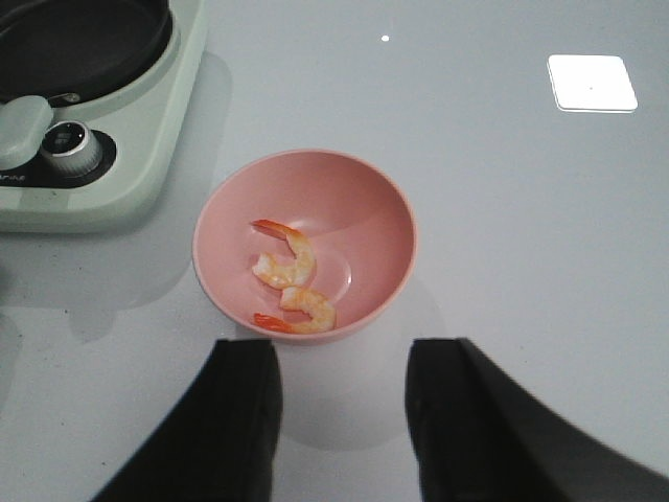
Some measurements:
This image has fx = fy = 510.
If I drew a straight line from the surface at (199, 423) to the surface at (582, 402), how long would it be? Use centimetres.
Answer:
29.3
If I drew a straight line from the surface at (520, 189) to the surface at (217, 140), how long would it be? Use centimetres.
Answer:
24.7
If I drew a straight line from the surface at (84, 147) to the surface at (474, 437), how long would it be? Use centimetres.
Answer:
31.4
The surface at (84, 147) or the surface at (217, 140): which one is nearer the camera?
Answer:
surface at (84, 147)
